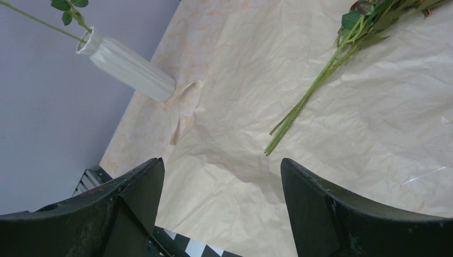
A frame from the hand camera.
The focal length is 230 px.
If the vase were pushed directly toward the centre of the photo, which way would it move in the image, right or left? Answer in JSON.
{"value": "right"}
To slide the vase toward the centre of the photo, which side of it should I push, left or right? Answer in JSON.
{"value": "left"}
